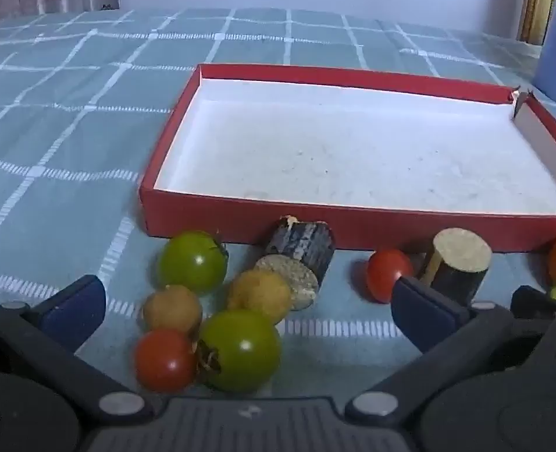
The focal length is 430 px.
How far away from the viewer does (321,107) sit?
1.217 ft

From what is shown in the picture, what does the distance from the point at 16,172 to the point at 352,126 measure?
27.0cm

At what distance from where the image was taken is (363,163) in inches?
12.19

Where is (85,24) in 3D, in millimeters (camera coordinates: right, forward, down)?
(-295, 567, -304)

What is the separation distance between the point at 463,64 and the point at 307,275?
1.488 ft

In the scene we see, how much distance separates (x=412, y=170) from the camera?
0.310m

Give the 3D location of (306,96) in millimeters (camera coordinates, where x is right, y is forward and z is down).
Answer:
(26, 374, -115)

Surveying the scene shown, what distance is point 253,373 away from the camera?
16.4 centimetres

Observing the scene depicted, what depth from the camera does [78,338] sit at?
111 mm

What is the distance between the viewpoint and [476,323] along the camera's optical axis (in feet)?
0.292

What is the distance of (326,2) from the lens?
1.055 meters

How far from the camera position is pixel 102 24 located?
1.878ft

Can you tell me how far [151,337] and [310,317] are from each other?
0.262ft

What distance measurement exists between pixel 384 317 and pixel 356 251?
0.046 metres

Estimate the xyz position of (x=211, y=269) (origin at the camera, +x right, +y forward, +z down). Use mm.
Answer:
(-31, 200, 21)

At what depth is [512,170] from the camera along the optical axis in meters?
0.319

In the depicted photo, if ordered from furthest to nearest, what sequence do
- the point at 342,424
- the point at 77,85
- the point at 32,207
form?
the point at 77,85, the point at 32,207, the point at 342,424

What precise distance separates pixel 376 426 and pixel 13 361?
7.0cm

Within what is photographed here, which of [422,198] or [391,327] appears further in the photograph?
[422,198]

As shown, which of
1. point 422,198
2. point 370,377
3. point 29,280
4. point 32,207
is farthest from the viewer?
point 422,198

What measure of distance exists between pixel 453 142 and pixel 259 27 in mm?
352

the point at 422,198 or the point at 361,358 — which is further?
the point at 422,198

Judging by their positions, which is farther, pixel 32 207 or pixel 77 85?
pixel 77 85
